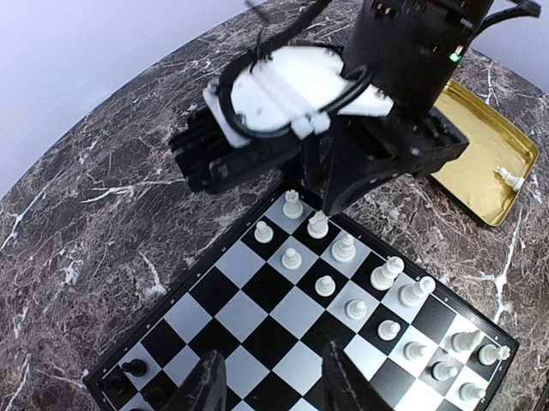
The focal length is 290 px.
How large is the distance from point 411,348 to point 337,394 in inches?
6.35

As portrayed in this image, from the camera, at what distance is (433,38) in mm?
98

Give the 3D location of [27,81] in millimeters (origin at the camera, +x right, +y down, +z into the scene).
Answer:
(-371, -194, 322)

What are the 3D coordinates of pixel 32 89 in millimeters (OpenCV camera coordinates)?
(-371, -185, 335)

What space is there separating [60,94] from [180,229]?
343 millimetres

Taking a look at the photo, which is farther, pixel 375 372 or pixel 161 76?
pixel 161 76

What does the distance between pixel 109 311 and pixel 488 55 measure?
0.713 metres

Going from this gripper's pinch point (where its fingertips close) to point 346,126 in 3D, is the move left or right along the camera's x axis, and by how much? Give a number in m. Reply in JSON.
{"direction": "right", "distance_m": 0.037}

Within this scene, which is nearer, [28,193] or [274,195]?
[274,195]

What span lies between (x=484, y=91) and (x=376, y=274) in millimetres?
363

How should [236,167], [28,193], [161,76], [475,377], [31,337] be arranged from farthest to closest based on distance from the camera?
[161,76] → [28,193] → [31,337] → [475,377] → [236,167]

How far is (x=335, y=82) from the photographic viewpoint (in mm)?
126

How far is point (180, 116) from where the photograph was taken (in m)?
0.372

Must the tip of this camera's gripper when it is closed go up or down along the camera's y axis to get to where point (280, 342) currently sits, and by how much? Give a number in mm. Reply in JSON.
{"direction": "down", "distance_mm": 50}

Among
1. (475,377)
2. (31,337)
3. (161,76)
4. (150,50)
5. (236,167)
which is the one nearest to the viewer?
(236,167)

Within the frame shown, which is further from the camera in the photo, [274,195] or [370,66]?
[274,195]

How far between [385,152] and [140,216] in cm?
26.1

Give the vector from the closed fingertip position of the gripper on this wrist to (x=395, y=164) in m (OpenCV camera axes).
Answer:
(0.056, -0.073, 0.033)

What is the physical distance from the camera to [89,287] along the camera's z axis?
0.266 m

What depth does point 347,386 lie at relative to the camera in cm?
6.6

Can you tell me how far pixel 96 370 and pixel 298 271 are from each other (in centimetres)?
20.6

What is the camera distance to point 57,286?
269 mm

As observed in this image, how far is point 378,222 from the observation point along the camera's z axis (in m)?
0.266

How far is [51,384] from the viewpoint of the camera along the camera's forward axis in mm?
213

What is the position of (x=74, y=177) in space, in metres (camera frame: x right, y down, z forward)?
(-0.267, -0.040, 0.346)

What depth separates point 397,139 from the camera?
12.4cm

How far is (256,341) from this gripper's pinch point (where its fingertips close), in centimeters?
13.0
